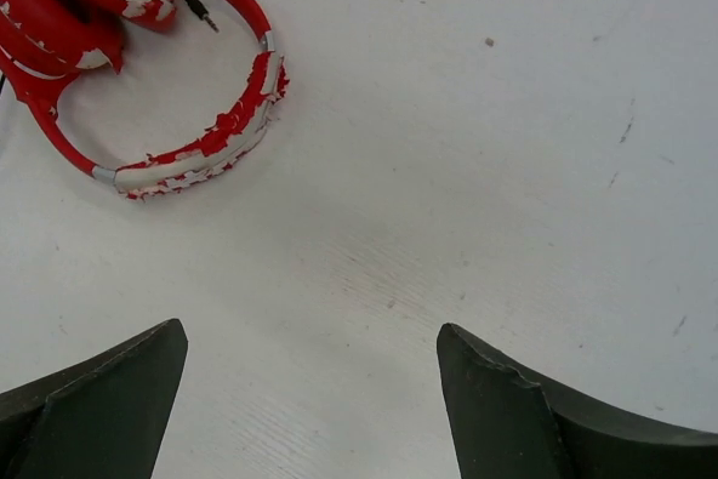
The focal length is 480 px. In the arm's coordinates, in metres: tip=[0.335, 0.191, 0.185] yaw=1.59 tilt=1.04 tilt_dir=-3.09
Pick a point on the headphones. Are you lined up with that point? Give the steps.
Headphones: pixel (45, 33)
Spot straight below the gripper: (335, 346)
Error right in the image ≈ -0.170 m
Error up in the image ≈ 0.182 m
Image right, in the arm's axes = (cos(yaw), sin(yaw)) = (cos(1.59), sin(1.59)) = (-0.019, 1.000)
Image up, in the arm's axes = (-sin(yaw), cos(yaw)) = (-1.000, -0.019)
Move = error right × image right + error up × image up = -0.170 × (-0.019, 1.000) + 0.182 × (-1.000, -0.019) = (-0.179, -0.173) m
Target = tip + move = (0.335, 0.191) + (-0.179, -0.173) = (0.156, 0.018) m
Distance to move = √((-0.179)² + (-0.173)²) = 0.249 m
Lined up (within 0.02 m)? 0.249 ≥ 0.02, so no
